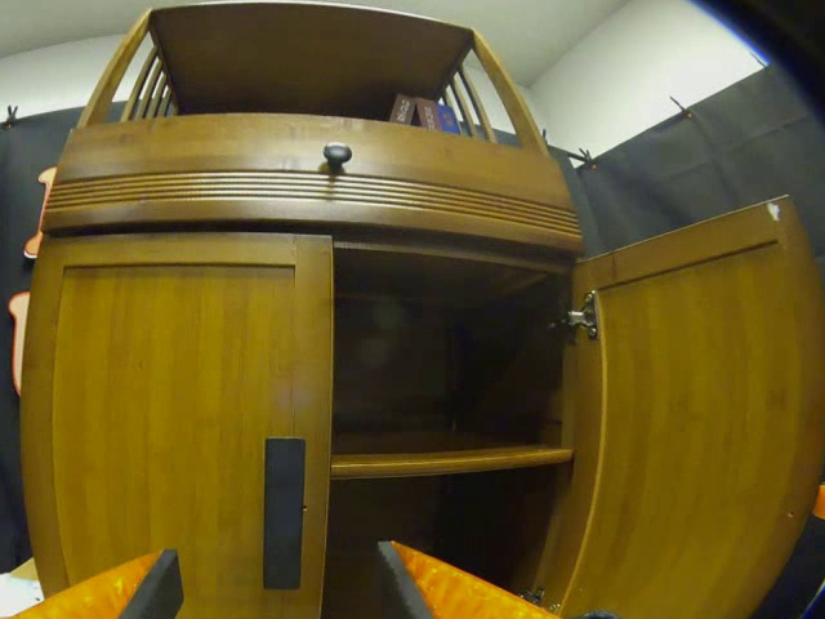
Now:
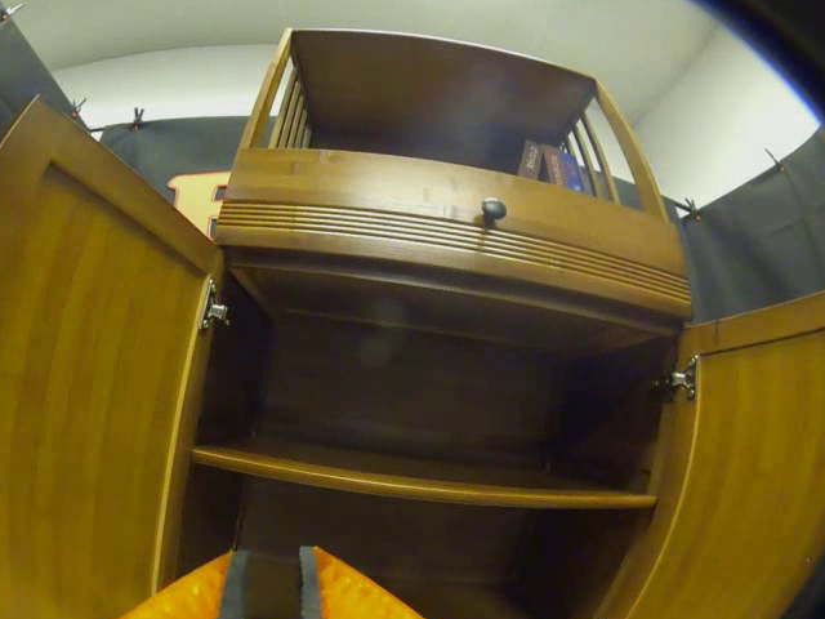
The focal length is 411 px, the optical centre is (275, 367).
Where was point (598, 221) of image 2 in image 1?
[466, 159]
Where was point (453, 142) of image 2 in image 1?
[320, 103]
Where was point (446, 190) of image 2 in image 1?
[289, 141]
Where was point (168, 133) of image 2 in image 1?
[41, 128]
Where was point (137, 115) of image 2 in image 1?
[10, 113]
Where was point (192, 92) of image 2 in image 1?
[64, 84]
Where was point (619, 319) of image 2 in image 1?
[501, 258]
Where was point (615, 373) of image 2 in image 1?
[511, 320]
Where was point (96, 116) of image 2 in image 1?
out of view
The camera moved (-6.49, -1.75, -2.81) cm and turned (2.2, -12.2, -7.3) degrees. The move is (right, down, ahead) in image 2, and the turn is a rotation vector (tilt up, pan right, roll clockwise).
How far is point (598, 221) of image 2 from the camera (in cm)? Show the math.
In image 1: (466, 159)
Lens distortion: too large to triangulate
Depth ≈ 33.9 cm
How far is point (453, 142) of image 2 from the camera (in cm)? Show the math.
In image 1: (320, 103)
Lens distortion: too large to triangulate
Depth ≈ 79.0 cm
